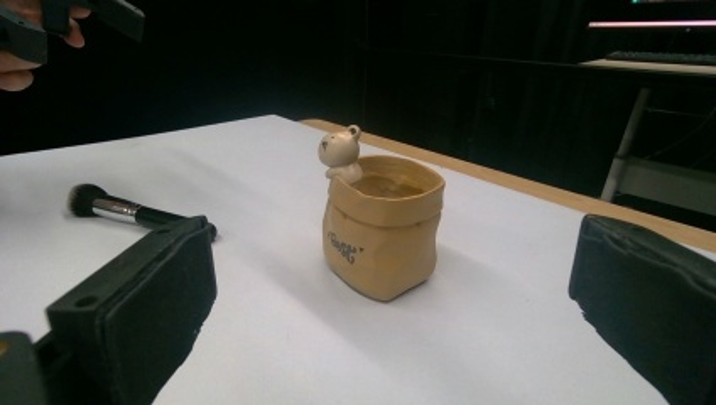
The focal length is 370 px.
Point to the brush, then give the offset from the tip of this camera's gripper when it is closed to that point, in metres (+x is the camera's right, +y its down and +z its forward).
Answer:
(125, 210), offset (-0.216, 0.000, 0.215)

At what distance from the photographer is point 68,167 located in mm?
445

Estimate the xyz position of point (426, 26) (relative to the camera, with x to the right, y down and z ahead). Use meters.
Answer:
(0.293, -0.749, 1.554)

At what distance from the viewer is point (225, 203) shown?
37.6cm

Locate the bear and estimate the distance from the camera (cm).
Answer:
(341, 152), 23.3 cm

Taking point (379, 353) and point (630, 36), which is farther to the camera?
point (630, 36)

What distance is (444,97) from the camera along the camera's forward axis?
1585 mm

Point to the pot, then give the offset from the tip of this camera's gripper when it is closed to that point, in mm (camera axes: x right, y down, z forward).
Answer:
[382, 223], offset (6, 6, 105)

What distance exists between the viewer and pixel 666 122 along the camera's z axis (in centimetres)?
143.3

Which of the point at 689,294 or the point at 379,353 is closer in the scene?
the point at 689,294

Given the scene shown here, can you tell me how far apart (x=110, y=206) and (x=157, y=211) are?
50 millimetres

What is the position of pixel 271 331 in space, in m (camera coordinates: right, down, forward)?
(-0.052, 0.078, 0.222)

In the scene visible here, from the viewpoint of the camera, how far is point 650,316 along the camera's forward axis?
0.065 metres

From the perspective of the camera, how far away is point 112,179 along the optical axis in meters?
0.419

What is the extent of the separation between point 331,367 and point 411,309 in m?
0.068

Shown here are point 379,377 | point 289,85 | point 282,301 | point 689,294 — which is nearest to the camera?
point 689,294

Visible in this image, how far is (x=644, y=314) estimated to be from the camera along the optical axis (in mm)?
66

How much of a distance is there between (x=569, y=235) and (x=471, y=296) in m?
0.145

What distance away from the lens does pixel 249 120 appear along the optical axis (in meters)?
0.680

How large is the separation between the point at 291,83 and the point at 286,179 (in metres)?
0.919
